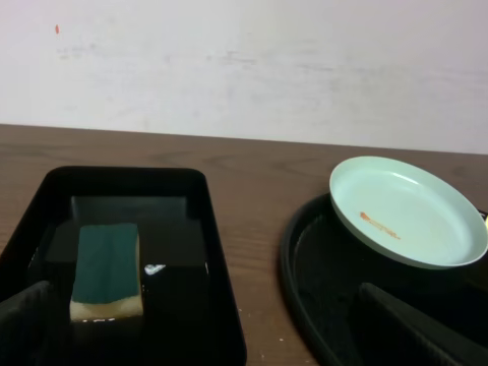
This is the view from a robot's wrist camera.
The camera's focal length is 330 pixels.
Break down the path from the hand to the smaller rectangular black tray at x=189, y=333 into its three gripper-frame parts. Tell me briefly.

0.5 inches left, 6.1 inches down and 4.6 inches forward.

how far ahead of the gripper tips is the sponge along its axis
Tell me briefly.

Something like 5.1 inches.

Is the target, the round tray at x=468, y=296, left or right of where the fingers are? Tell me briefly.

I'm going with right.

Tool tip moves 10 inches along its heading. Still short of the round tray at x=468, y=296 afterwards?

nope

